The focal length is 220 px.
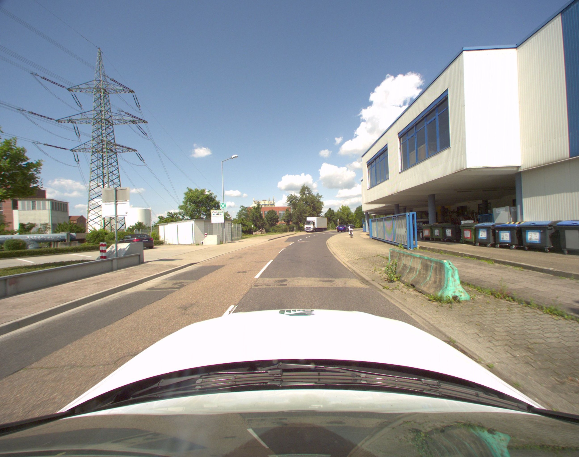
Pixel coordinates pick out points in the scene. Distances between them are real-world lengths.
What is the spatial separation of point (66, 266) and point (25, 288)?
1.05 m

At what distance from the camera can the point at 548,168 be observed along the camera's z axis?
1061 cm

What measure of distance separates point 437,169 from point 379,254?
25.5 ft

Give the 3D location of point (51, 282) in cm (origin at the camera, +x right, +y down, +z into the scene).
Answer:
(-682, 154, 611)

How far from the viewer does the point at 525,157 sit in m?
11.2

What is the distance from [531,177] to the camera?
11.4 metres

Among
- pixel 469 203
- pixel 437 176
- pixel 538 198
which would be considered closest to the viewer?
pixel 538 198

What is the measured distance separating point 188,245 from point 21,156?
15354mm

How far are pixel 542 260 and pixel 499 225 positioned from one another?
4.95 meters

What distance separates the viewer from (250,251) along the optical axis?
48.2 ft

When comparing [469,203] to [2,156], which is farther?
[469,203]

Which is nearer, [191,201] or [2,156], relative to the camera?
[2,156]

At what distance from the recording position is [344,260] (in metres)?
10.1

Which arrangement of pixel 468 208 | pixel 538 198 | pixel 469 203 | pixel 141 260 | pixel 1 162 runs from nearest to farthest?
pixel 1 162
pixel 141 260
pixel 538 198
pixel 468 208
pixel 469 203

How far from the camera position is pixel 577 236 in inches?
344

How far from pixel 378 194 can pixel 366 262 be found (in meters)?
16.8

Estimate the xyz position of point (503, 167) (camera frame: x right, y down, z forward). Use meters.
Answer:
(11.31, -3.17, 11.66)

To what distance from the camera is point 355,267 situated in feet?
27.5

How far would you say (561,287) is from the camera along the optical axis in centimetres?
432

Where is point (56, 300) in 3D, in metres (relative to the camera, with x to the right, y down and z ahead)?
(-5.38, 1.63, 4.91)

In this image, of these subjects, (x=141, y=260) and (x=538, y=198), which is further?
(x=538, y=198)

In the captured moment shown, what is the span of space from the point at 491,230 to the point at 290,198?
45.2 m

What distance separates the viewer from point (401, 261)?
6.37m
